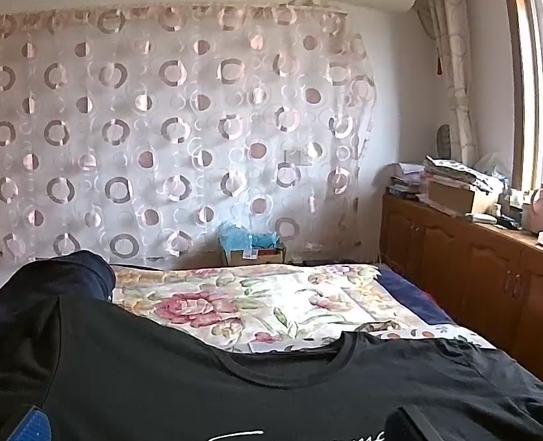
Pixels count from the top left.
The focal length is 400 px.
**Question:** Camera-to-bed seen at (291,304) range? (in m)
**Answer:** 1.23 m

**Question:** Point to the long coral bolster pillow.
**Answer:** long coral bolster pillow not found

